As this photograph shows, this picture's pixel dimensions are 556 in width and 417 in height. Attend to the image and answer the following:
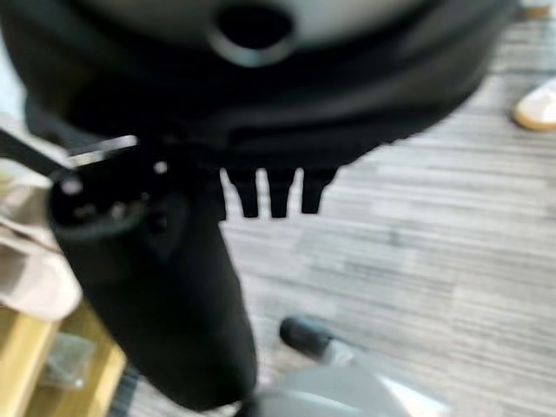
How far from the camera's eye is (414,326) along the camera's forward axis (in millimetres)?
514

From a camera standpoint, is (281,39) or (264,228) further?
(264,228)

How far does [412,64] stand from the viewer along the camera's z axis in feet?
0.151

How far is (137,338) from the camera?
6.0 cm

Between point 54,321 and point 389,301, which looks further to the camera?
point 389,301

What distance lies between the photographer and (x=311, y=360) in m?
0.523

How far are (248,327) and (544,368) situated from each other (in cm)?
64.0

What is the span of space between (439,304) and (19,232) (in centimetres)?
72.8

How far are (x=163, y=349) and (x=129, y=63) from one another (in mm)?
60

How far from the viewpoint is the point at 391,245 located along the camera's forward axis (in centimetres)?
57.1

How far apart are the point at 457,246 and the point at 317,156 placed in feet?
2.003

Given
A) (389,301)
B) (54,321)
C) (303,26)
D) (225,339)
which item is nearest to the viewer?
(303,26)

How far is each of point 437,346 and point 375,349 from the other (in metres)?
0.112

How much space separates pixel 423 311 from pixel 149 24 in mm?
607

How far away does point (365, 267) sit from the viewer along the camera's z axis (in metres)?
0.569

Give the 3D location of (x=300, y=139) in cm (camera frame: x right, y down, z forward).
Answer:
(0.5, -1.6, 5.5)

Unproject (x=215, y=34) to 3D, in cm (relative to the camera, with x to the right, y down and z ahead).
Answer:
(-1.0, -2.9, 4.1)

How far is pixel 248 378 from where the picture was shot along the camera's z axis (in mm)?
77

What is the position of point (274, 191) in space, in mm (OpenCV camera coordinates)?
(-1, -11, 110)

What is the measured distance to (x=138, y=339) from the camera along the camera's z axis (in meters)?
0.060

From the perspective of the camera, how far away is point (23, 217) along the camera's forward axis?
15.20 inches

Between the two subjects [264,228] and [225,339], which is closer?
[225,339]

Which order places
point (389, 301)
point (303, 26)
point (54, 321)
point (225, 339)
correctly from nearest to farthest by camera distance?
point (303, 26)
point (225, 339)
point (54, 321)
point (389, 301)
